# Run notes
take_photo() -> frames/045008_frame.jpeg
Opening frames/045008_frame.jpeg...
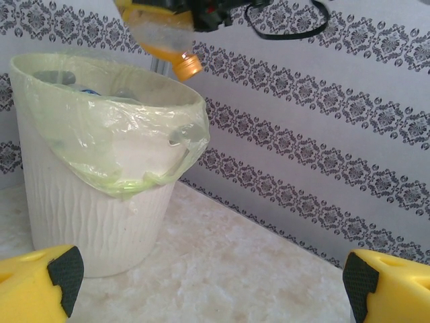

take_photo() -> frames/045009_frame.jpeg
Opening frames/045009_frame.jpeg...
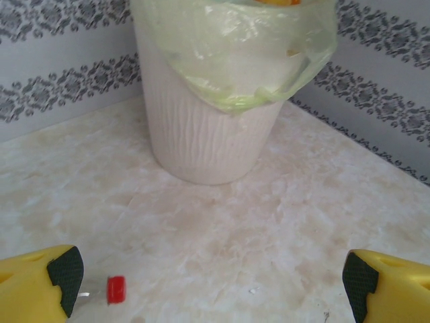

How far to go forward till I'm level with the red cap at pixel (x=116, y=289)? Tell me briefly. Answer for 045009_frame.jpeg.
Looks like 14.0 centimeters.
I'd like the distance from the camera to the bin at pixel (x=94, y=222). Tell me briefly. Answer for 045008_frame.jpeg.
It's 35.9 centimeters away.
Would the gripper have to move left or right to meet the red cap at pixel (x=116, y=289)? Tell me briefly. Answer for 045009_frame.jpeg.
Left!
